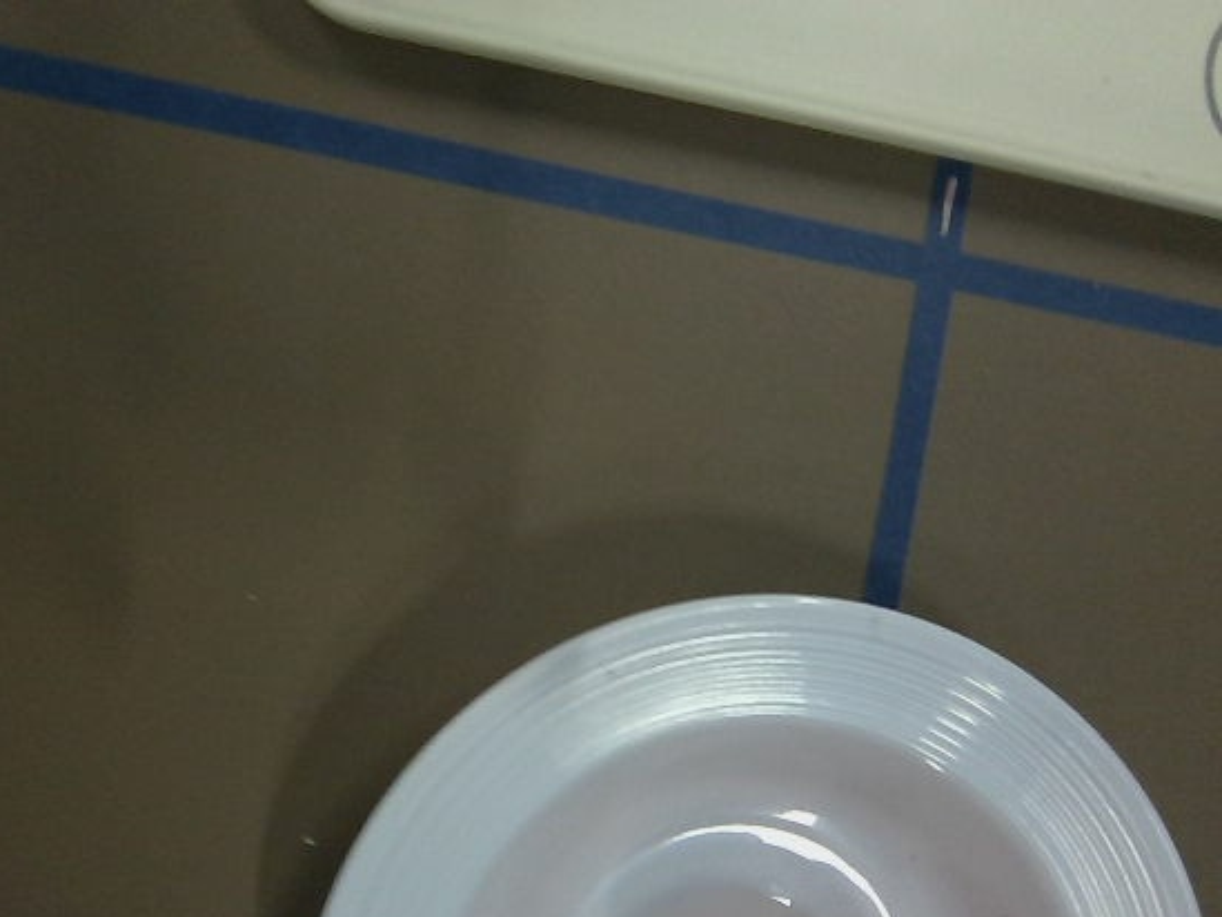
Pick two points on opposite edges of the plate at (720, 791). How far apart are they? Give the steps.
Physical size ≈ 19.2 cm
Edges: (363, 832), (1165, 832)
Apparent size = 1165 - 363 = 802 px
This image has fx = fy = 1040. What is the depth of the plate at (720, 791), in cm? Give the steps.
Distance = focal length × physical size / apparent size = 1040 × 19.2 / 802 = 24.9 cm
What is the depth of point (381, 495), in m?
0.265
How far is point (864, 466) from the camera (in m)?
0.275
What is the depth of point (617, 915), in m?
0.261
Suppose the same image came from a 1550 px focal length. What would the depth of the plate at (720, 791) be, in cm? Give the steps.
Distance = focal length × physical size / apparent size = 1550 × 19.2 / 802 = 37.1 cm
